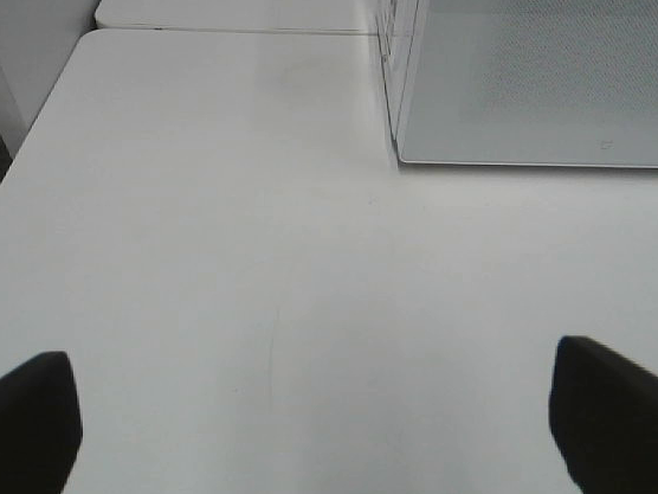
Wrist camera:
Input: Find which of point x=363, y=78 and point x=378, y=244 lies farther from the camera.
Output: Point x=363, y=78.
Input: Pick the nearer of point x=89, y=416 and point x=179, y=172.
Output: Point x=89, y=416.
Input: depth of point x=479, y=376
Output: Around 41 cm.
Input: For this image, is point x=260, y=132 less than 30 cm away from the camera?
Output: No.
Input: How far from the camera would you say point x=453, y=40 is?
Output: Around 43 cm.
Input: Please compute the straight-line distance between point x=479, y=376 and point x=378, y=244.
Output: Around 13 cm.
Input: How far is point x=260, y=132 to point x=89, y=416?
Output: Around 31 cm.
